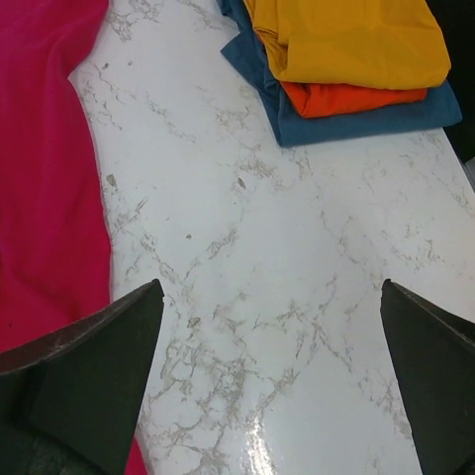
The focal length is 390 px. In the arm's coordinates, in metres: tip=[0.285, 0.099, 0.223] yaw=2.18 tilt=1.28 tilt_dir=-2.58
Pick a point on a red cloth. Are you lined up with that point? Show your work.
Red cloth: pixel (34, 235)
Going straight down, the gripper lands at: (231, 355)
Error right in the picture ≈ -0.176 m
Error up in the picture ≈ 0.094 m
Picture right, in the arm's axes = (cos(yaw), sin(yaw)) = (cos(2.18), sin(2.18)) = (-0.572, 0.820)
Picture up, in the arm's axes = (-sin(yaw), cos(yaw)) = (-0.820, -0.572)
Move = error right * picture right + error up * picture up = -0.176 * (-0.572, 0.820) + 0.094 * (-0.820, -0.572) = (0.024, -0.198) m
New position = tip + move = (0.285, 0.099) + (0.024, -0.198) = (0.309, -0.099) m
Distance to move = sqrt(0.024^2 + (-0.198)^2) = 0.199 m
Lined up (within 0.02 m)? 0.199 >= 0.02, so no
